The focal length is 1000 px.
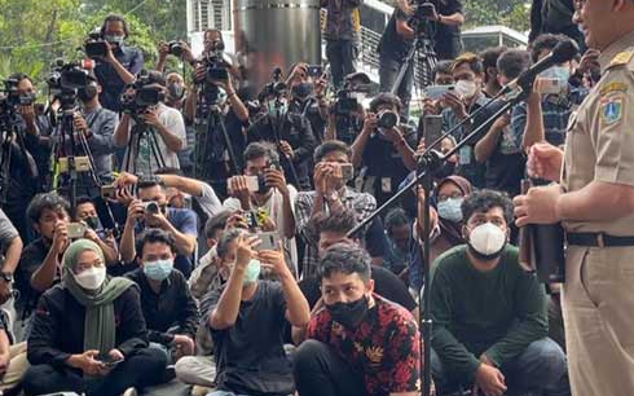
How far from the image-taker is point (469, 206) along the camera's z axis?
4.24m

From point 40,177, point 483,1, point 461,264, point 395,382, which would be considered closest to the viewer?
point 395,382

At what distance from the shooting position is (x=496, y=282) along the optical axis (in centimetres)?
426

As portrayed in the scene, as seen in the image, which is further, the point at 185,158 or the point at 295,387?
the point at 185,158

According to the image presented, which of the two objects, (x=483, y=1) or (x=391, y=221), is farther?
(x=483, y=1)

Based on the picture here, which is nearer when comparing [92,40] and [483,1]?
[92,40]

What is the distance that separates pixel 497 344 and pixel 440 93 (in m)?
1.28

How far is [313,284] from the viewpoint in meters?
4.37

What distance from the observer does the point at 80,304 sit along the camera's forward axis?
4.64m

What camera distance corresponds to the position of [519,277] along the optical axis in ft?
14.0

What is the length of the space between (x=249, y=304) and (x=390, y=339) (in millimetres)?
843

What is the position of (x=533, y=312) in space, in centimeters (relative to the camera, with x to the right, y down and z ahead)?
(92, 49, 428)

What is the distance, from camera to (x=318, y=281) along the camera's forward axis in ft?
13.6

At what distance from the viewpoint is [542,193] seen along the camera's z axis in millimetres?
2305

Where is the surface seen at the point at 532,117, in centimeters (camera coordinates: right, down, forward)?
(84, -31, 389)

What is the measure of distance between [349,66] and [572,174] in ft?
20.4

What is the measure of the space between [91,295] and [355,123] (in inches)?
87.7

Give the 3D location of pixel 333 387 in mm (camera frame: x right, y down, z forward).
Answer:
(57, 662, 3535)

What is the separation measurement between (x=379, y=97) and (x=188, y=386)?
1.94 metres

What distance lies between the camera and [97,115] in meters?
6.00

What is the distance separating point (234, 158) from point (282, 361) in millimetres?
2366

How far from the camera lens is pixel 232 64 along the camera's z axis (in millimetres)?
7496

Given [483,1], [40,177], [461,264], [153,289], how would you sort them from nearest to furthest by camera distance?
1. [461,264]
2. [153,289]
3. [40,177]
4. [483,1]
